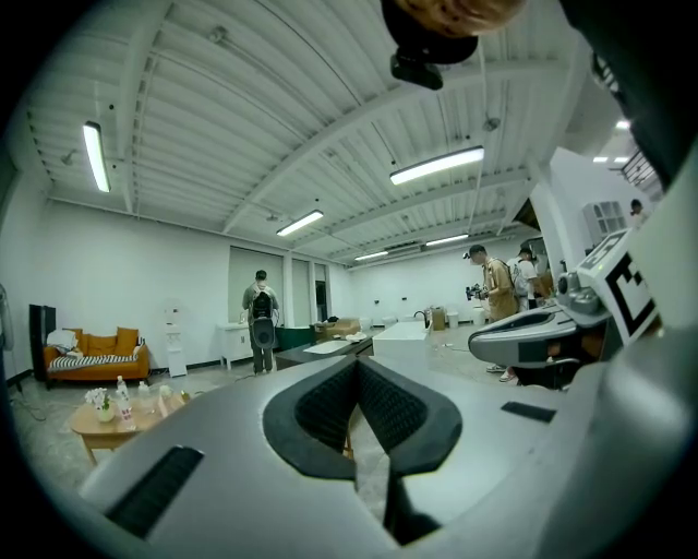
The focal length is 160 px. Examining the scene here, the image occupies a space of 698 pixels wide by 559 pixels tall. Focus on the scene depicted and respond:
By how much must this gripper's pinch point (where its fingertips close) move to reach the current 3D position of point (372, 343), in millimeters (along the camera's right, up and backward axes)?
(176, -586, -1400)

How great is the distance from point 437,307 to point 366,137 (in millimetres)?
4923

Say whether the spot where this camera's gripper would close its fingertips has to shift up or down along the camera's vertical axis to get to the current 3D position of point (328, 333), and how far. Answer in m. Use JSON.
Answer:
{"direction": "down", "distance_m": 1.454}

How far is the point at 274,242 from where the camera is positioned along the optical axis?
388.9 centimetres

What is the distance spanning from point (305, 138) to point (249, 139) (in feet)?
2.04

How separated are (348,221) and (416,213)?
1478 millimetres

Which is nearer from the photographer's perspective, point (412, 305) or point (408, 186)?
point (408, 186)

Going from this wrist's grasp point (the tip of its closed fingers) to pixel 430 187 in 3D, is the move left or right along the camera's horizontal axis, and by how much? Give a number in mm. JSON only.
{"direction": "right", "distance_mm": 1285}

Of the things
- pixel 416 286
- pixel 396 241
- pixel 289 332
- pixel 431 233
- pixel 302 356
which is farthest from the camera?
pixel 416 286

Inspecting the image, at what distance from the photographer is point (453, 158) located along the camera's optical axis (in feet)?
4.69

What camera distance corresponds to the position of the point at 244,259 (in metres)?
3.43

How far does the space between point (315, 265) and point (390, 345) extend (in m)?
3.99

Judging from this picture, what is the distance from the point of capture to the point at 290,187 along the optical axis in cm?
222.0

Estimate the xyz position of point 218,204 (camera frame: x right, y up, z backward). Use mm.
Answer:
(-2296, 1232, -2222)

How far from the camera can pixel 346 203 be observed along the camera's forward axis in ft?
9.28

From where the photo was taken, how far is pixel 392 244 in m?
4.62

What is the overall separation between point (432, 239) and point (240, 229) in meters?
5.09

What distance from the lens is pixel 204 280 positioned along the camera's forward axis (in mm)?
2543

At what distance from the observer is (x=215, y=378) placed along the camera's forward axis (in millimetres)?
1870

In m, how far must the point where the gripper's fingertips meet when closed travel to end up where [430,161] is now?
2.14

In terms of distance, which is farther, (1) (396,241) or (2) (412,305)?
(2) (412,305)

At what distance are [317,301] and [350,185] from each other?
12.603 feet

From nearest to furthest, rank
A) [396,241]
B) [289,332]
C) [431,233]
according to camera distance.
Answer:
[289,332]
[431,233]
[396,241]

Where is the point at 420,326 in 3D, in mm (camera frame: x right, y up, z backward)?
(1145, -857, -2633)

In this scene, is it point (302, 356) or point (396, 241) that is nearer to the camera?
point (302, 356)

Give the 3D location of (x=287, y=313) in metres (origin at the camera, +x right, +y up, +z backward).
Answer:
(-1.746, -0.986, -4.145)

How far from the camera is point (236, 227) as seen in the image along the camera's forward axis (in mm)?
3064
